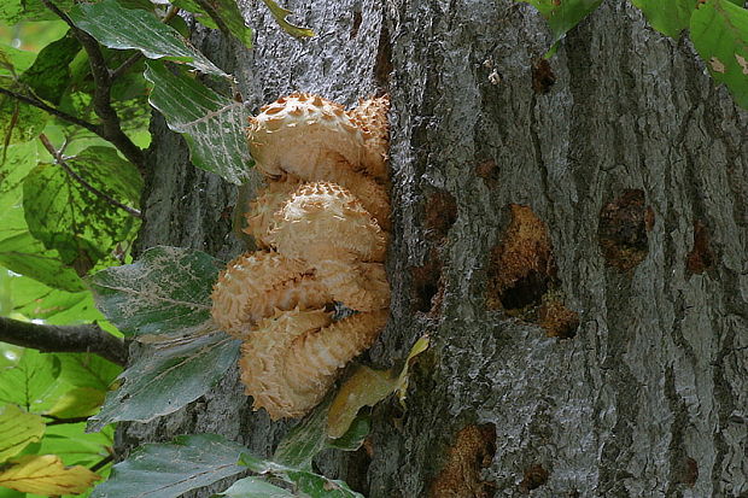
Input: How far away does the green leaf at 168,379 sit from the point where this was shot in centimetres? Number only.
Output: 67.9
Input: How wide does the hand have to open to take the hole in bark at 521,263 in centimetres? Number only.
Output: 3.4
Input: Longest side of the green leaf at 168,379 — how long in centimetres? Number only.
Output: 9.6
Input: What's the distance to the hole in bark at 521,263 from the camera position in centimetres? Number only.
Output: 62.9
